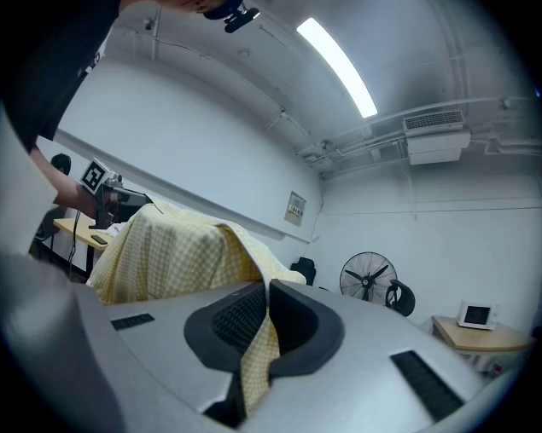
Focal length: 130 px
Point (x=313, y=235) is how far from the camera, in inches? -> 105.3 inches.
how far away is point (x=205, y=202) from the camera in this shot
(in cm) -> 153.5 centimetres.
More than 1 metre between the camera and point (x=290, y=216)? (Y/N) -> Y.
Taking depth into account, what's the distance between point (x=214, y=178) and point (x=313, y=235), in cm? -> 217.9 centimetres.
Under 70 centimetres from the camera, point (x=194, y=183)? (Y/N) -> N.
